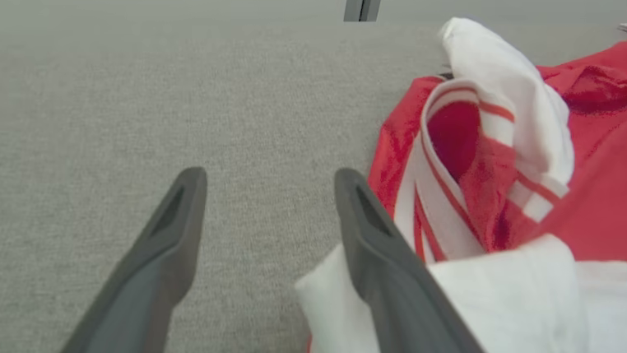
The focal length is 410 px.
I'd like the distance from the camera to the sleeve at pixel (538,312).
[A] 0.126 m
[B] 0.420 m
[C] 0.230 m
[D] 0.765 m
A
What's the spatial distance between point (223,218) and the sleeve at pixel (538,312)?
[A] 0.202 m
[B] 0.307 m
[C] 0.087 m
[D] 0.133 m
D
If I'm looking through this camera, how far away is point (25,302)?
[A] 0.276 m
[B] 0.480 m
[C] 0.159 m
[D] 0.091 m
C
